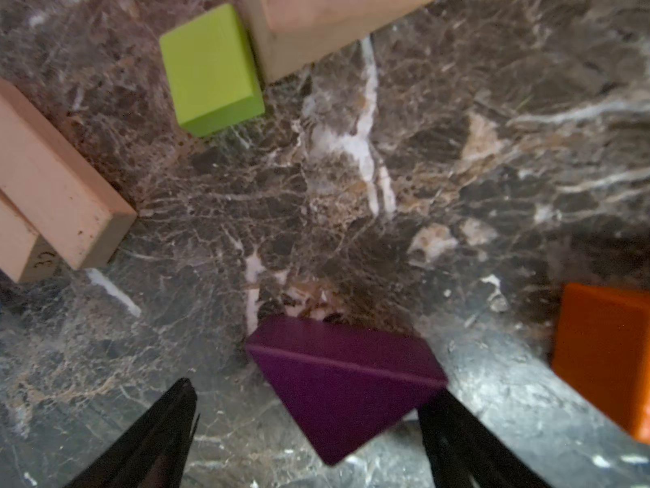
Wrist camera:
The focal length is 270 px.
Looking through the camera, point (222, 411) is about 0.114 m away.
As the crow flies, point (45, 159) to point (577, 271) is 0.195 m.
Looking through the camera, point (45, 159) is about 0.099 m away.
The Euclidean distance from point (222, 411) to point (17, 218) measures 0.113 m.
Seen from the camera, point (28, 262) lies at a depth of 0.105 m.
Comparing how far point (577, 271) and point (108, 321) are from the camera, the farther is point (108, 321).
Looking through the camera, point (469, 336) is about 0.100 m away.
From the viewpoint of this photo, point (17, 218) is 0.103 m away.
